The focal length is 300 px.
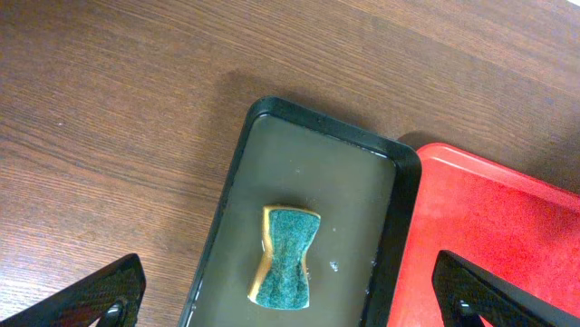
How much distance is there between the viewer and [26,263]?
25.3 cm

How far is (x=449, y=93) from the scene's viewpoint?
37.4 centimetres

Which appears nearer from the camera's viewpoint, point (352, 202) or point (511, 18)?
point (352, 202)

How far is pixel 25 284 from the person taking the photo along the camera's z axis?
251 mm

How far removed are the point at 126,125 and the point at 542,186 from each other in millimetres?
489

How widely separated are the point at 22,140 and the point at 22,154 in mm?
13

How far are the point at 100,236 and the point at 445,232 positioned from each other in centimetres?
36.7

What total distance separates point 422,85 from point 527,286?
0.927 ft

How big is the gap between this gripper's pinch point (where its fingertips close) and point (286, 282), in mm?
193

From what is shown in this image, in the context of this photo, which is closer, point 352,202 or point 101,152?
point 101,152

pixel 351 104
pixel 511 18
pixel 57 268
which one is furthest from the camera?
pixel 511 18

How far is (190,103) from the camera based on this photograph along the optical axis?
0.300 meters

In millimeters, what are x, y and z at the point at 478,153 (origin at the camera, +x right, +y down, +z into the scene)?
(238, -13, 373)

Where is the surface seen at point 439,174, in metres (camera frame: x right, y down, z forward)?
(0.178, 0.013, 0.352)

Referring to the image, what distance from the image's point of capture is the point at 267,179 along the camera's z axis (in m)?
0.306

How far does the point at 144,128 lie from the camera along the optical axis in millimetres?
287

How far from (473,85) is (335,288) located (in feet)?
1.022

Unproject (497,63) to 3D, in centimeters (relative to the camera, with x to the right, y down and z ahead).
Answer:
(28.1, -13.8, 39.7)

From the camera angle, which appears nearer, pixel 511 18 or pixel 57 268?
pixel 57 268

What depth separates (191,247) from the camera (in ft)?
0.933

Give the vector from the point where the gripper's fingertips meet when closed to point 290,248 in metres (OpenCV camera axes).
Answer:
(0.000, 0.045, 0.182)

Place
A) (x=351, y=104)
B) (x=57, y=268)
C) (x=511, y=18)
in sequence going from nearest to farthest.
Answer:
(x=57, y=268) → (x=351, y=104) → (x=511, y=18)

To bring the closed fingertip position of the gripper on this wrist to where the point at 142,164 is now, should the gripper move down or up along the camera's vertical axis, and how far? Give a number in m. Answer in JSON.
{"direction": "up", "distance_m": 0.033}

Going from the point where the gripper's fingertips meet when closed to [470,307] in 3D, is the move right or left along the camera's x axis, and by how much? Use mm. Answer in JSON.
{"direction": "right", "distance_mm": 49}

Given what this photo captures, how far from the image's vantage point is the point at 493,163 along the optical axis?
13.96 inches

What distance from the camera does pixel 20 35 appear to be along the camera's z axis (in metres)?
0.273

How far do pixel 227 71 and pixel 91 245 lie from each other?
0.213 m
